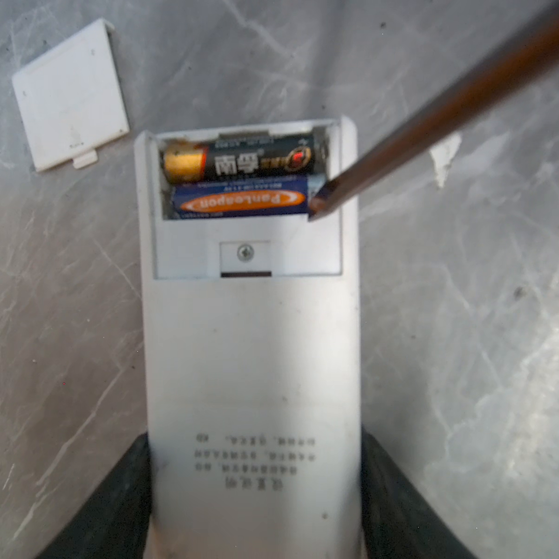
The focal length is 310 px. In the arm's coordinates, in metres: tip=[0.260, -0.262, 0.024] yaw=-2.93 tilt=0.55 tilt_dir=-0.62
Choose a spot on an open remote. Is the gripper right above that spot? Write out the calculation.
Open remote: at (250, 363)
Spot straight below the gripper: (253, 455)
Offset right in the picture ≈ 0.003 m
Offset up in the picture ≈ 0.029 m
Picture right, in the arm's axes = (cos(yaw), sin(yaw)) = (cos(-2.93), sin(-2.93)) = (-0.978, -0.210)
Picture up, in the arm's axes = (-sin(yaw), cos(yaw)) = (0.210, -0.978)
Move = offset right · picture right + offset up · picture up = 0.003 · (-0.978, -0.210) + 0.029 · (0.210, -0.978) = (0.003, -0.029) m
Target = tip + move = (0.260, -0.262) + (0.003, -0.029) = (0.263, -0.291) m
Distance to move = √(0.003² + (-0.029)²) = 0.029 m
Lined up (within 0.02 m)? 0.029 ≥ 0.02, so no
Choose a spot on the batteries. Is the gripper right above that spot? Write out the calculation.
Batteries: at (239, 186)
Spot straight below the gripper: (253, 455)
Offset right in the picture ≈ -0.003 m
Offset up in the picture ≈ 0.073 m
Picture right, in the arm's axes = (cos(yaw), sin(yaw)) = (cos(-2.93), sin(-2.93)) = (-0.978, -0.210)
Picture up, in the arm's axes = (-sin(yaw), cos(yaw)) = (0.210, -0.978)
Move = offset right · picture right + offset up · picture up = -0.003 · (-0.978, -0.210) + 0.073 · (0.210, -0.978) = (0.018, -0.071) m
Target = tip + move = (0.260, -0.262) + (0.018, -0.071) = (0.278, -0.333) m
Distance to move = √(0.018² + (-0.071)²) = 0.073 m
Lined up (within 0.02 m)? 0.073 ≥ 0.02, so no
